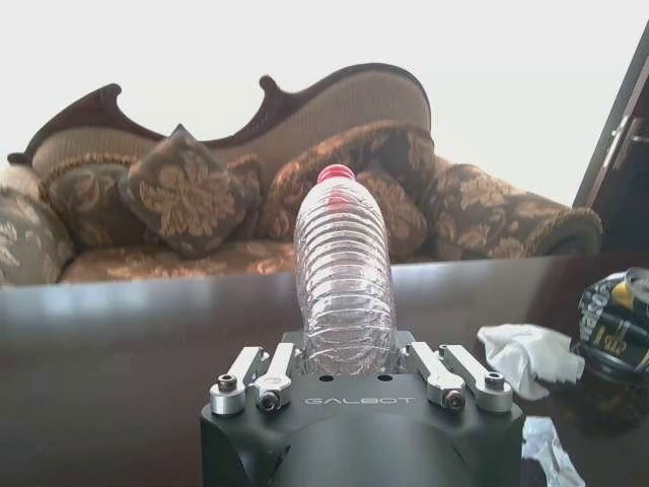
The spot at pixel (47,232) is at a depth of four feet.
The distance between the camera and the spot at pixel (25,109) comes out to five feet.
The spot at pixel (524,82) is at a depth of six feet.
